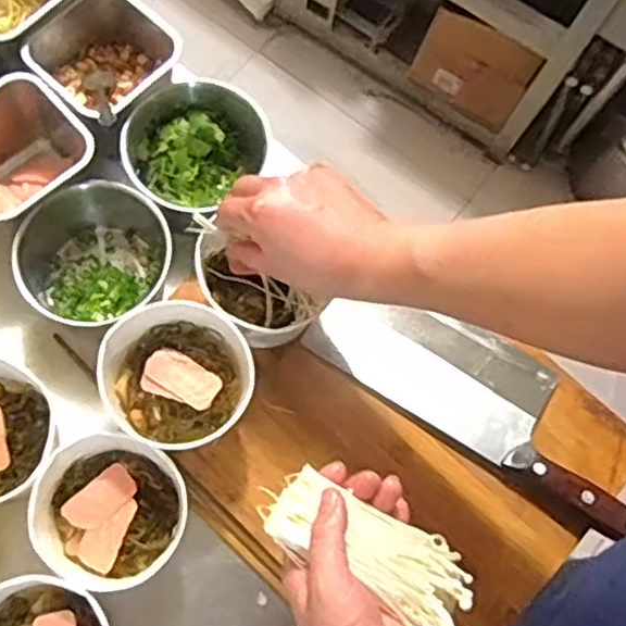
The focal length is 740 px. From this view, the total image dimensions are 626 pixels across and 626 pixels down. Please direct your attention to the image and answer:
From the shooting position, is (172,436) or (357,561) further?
(172,436)

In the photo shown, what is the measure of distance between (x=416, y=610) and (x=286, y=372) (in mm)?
235

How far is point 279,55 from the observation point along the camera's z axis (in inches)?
69.60

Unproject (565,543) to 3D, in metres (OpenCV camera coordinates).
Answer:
(0.209, 0.195, 0.646)

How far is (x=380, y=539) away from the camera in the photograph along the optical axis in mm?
515

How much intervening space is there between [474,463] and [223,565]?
23.3cm

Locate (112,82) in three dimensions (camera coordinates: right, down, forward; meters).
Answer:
(-0.201, -0.229, 0.720)

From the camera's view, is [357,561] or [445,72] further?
[445,72]

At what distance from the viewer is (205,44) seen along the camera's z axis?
171.2cm

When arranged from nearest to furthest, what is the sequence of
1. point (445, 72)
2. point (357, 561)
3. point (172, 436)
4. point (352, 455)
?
1. point (357, 561)
2. point (172, 436)
3. point (352, 455)
4. point (445, 72)

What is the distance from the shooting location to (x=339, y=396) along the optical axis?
2.170 ft

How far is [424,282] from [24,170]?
43.0 cm

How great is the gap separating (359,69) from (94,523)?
1.46 meters

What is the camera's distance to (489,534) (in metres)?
0.64

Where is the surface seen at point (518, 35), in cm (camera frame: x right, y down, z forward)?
(38.4, -52.7, 148.3)

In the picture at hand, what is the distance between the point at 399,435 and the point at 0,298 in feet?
1.27

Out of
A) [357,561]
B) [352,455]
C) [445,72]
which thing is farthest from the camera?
[445,72]

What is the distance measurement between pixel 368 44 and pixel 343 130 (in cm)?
20.0

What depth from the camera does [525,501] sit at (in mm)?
650

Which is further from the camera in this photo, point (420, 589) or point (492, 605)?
point (492, 605)

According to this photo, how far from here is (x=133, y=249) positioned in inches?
27.69

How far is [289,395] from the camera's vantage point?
65.6cm

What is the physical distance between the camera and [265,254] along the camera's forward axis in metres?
0.56
